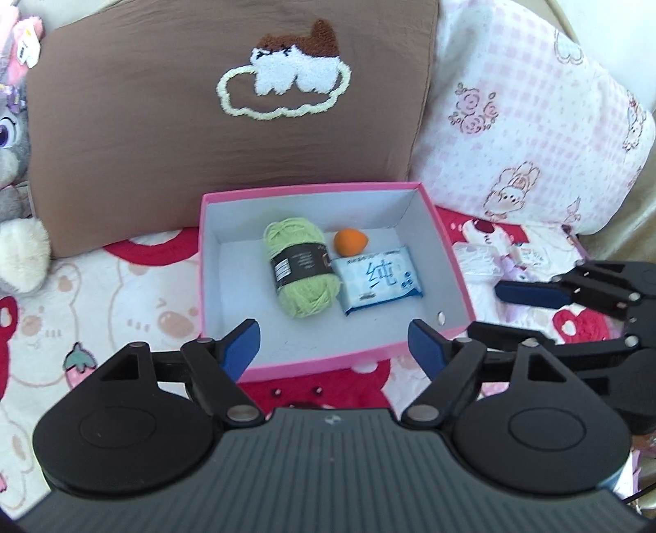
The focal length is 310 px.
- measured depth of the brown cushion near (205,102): 31.0 centimetres
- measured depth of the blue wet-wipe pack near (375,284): 41.3 centimetres
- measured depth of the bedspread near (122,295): 36.4 centimetres
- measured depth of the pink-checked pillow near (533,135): 39.8 centimetres
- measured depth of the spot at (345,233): 43.1 centimetres
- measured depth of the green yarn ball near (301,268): 35.2 centimetres
